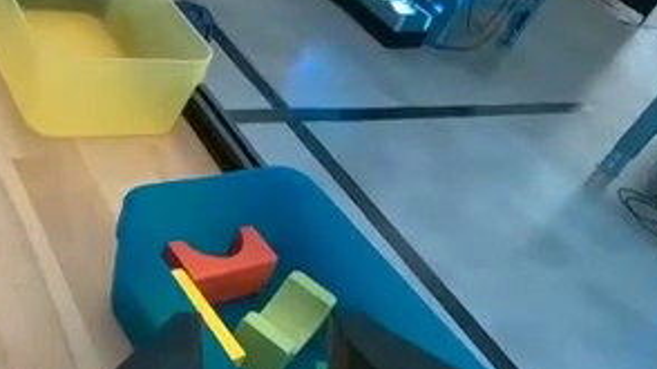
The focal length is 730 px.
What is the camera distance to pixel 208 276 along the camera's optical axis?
0.379 meters

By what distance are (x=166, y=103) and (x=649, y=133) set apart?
2781 millimetres

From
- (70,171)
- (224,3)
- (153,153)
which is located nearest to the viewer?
(70,171)

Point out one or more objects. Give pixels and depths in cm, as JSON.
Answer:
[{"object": "teal-blue bin", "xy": [141, 267], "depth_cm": 34.3}]

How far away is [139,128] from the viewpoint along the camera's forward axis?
49.6 cm

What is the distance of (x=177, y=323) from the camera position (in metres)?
0.097

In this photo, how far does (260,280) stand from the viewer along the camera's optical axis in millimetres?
415

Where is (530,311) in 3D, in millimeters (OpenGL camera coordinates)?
(549, -360, -2144)

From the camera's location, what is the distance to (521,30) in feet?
12.697

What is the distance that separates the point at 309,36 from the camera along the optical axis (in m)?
2.959

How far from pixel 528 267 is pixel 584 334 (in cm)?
25.2

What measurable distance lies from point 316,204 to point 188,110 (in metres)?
0.173

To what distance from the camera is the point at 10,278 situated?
357 millimetres

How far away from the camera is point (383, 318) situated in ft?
1.296

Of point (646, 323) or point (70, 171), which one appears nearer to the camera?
point (70, 171)

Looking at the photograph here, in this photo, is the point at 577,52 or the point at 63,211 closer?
the point at 63,211

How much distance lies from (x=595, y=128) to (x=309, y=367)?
325.6 centimetres

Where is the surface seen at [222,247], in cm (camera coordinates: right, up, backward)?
(-6.2, -3.6, -41.8)
